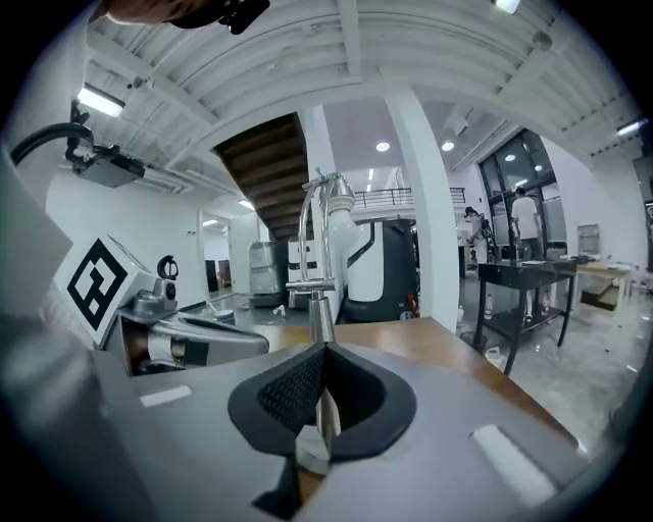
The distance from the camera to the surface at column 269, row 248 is 2.24m.
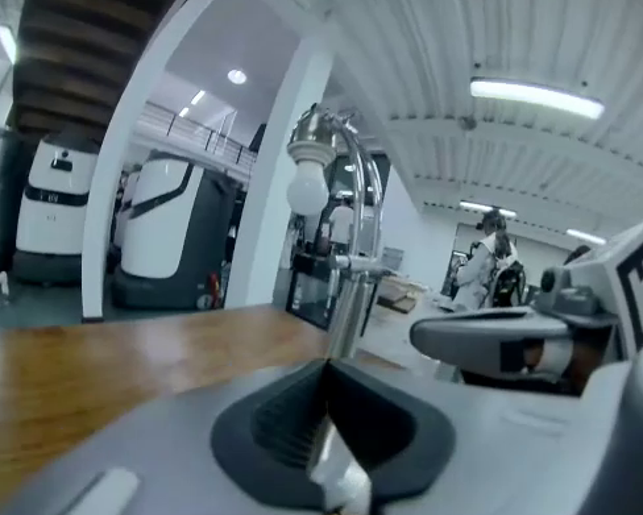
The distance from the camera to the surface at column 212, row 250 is 1.29m.
